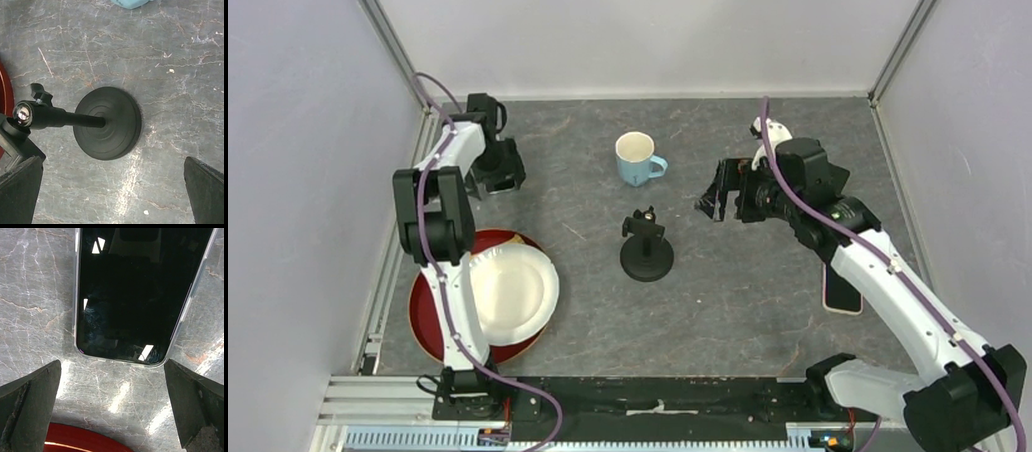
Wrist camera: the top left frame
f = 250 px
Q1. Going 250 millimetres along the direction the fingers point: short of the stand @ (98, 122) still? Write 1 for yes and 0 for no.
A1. 0

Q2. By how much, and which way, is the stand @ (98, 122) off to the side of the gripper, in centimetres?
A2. Estimate: 2.2 centimetres left.

